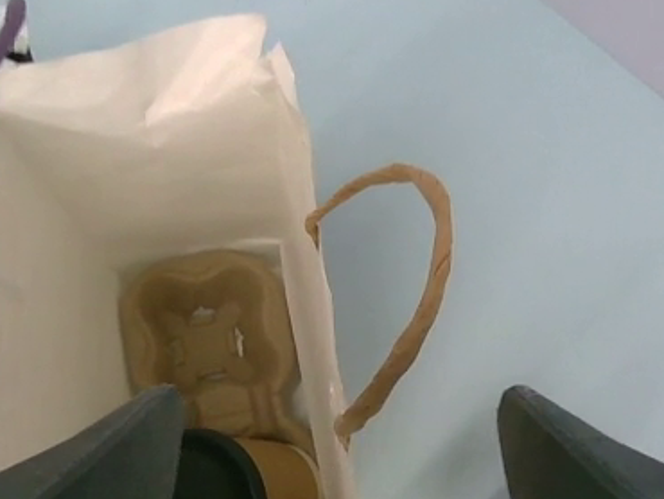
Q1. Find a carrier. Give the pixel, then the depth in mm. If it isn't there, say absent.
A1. [210, 332], 466 millimetres

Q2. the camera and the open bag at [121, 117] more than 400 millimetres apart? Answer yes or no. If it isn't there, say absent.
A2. No.

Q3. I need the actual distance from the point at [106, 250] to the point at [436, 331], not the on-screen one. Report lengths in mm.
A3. 234

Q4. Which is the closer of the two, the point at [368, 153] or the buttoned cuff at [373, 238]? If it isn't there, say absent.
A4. absent

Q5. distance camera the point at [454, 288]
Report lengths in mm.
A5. 516

